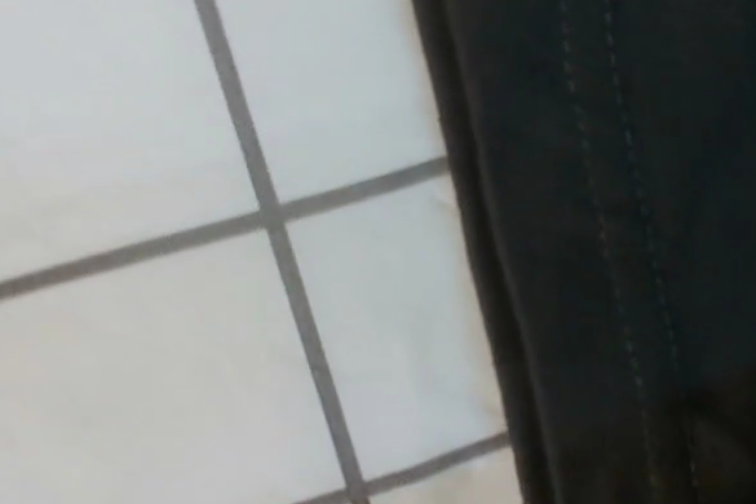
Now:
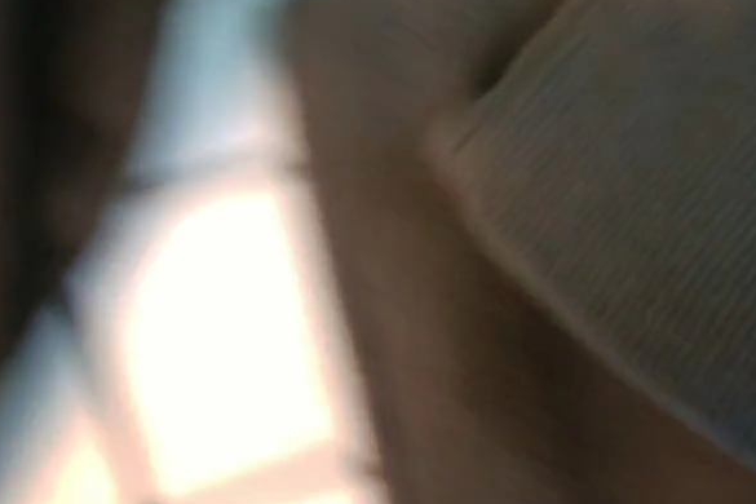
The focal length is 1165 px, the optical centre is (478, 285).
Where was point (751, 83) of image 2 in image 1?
out of view
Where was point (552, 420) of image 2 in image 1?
out of view
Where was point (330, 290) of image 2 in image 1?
out of view
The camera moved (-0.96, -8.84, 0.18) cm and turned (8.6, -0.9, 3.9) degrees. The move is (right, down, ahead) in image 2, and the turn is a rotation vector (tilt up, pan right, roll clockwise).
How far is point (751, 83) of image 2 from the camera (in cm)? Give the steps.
Same point in image 1: out of view, so can't triangulate
Depth ≈ 13.3 cm
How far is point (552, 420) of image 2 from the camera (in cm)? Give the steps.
Same point in image 1: out of view, so can't triangulate
Depth ≈ 14.5 cm
